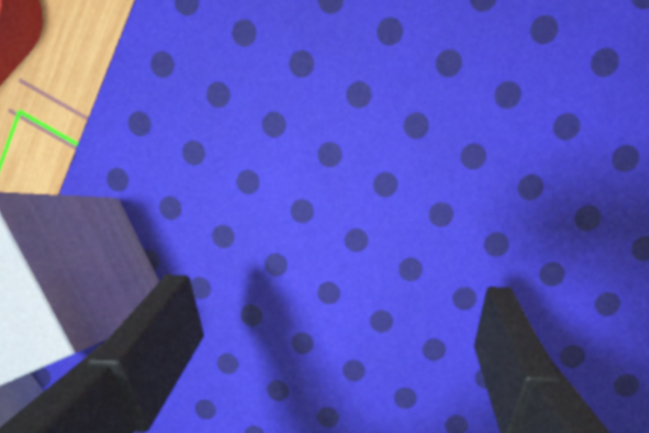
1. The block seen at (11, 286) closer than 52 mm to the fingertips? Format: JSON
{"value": false}
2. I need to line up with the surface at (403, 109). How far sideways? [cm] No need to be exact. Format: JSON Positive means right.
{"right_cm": 2}
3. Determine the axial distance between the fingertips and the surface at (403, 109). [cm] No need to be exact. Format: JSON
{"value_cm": 5}
